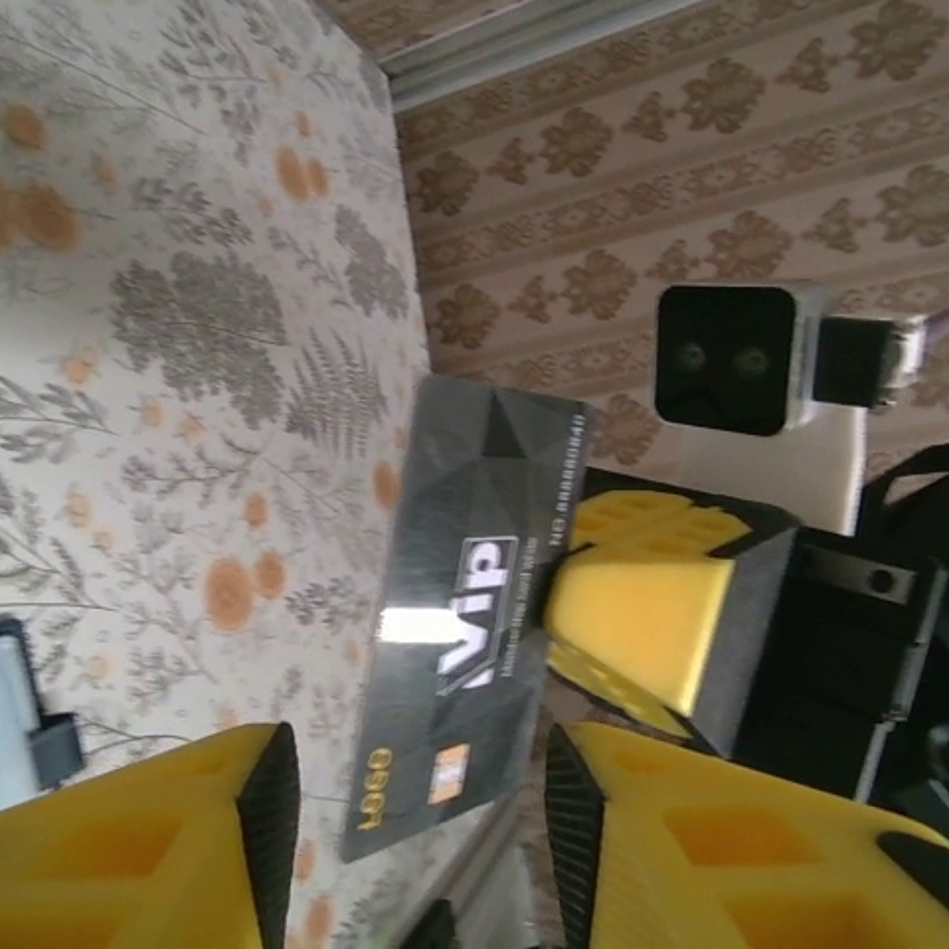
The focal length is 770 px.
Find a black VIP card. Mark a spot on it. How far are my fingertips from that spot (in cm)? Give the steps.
Where the fingertips would meet: pixel (422, 757), depth ≈ 9.4 cm
Black VIP card: pixel (495, 463), depth ≈ 13.9 cm
Forward = object depth - fingertip depth = 13.9 - 9.4 = 4.5 cm
Right of the fingertips ≈ 1.4 cm
Down from the fingertips ≈ -3.7 cm
Straight-line distance = √(forward² + right² + down²) = √(4.5² + 1.4² + (-3.7)²) = 6.0 cm
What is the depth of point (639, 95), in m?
0.713
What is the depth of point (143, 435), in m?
0.372
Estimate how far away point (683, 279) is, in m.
0.701
